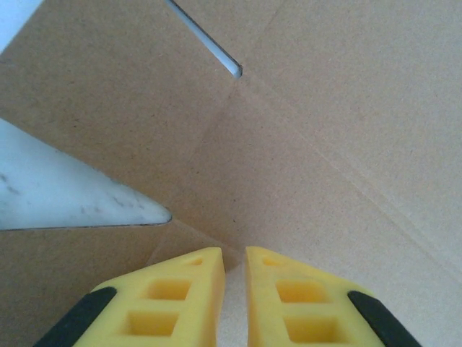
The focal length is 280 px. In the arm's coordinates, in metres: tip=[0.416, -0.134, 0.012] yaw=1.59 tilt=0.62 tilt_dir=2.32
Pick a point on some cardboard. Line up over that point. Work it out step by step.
Cardboard: at (320, 158)
Going straight down, the gripper lands at: (230, 258)
Error right in the image ≈ 0.038 m
Error up in the image ≈ 0.034 m
Image right, in the arm's axes = (cos(yaw), sin(yaw)) = (cos(1.59), sin(1.59)) = (-0.019, 1.000)
Image up, in the arm's axes = (-sin(yaw), cos(yaw)) = (-1.000, -0.019)
Move = error right × image right + error up × image up = 0.038 × (-0.019, 1.000) + 0.034 × (-1.000, -0.019) = (-0.035, 0.037) m
New position = tip + move = (0.416, -0.134) + (-0.035, 0.037) = (0.381, -0.097) m
Distance to move = √((-0.035)² + 0.037²) = 0.051 m
Lined up before the move (within 0.02 m)? 0.051 ≥ 0.02, so no
